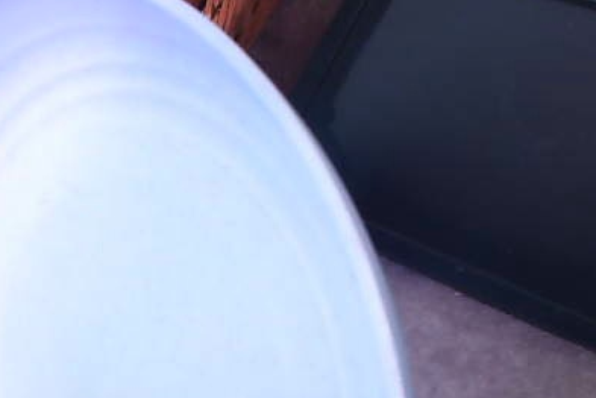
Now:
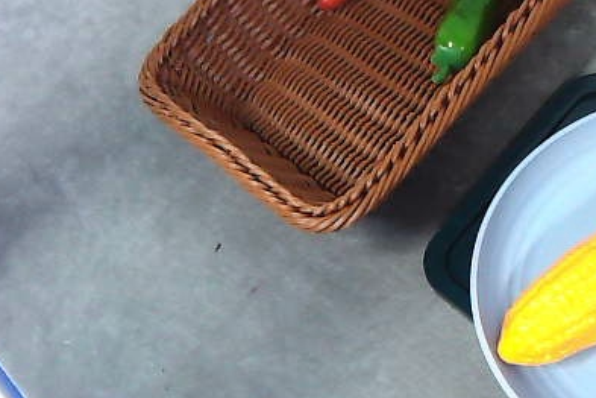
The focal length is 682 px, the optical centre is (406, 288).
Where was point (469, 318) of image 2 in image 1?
hidden
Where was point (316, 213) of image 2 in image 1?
hidden
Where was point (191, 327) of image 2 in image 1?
hidden
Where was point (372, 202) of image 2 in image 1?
hidden
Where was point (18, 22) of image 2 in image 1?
out of view
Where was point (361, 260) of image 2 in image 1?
hidden
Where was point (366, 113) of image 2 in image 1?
hidden
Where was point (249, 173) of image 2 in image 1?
hidden
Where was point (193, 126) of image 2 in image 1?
out of view
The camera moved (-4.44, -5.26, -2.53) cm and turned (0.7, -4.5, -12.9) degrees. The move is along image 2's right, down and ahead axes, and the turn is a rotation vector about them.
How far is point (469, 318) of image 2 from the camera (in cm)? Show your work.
In image 1: hidden, so can't triangulate
Estimated depth ≈ 37.0 cm
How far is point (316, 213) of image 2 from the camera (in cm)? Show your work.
In image 1: hidden, so can't triangulate
Estimated depth ≈ 34.5 cm
